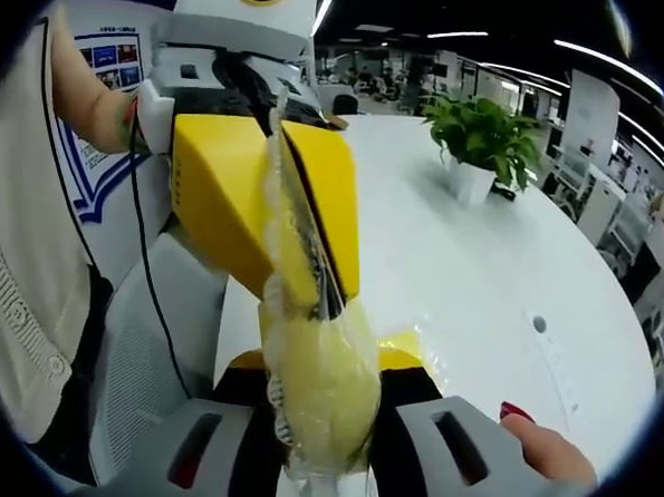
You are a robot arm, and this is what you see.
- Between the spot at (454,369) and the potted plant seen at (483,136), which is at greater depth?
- the potted plant seen at (483,136)
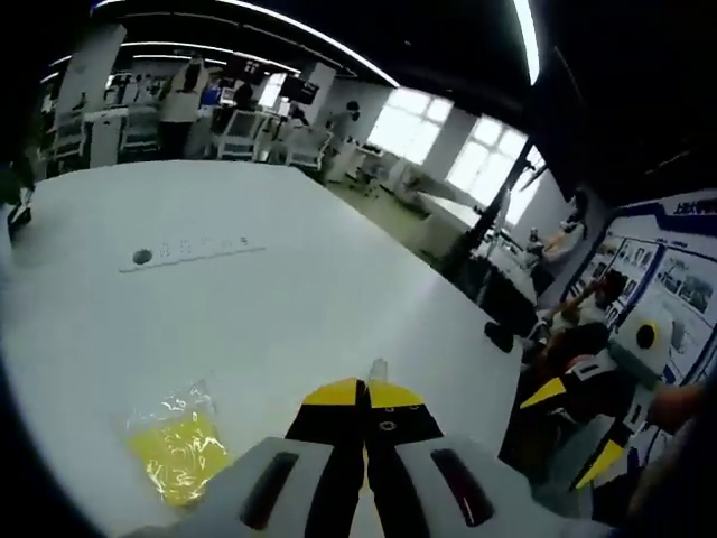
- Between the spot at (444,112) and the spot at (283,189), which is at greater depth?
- the spot at (444,112)
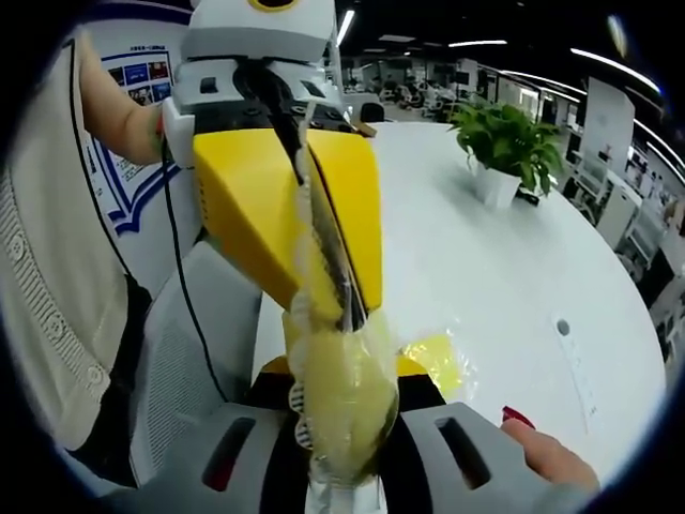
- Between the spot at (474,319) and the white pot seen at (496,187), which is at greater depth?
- the white pot seen at (496,187)
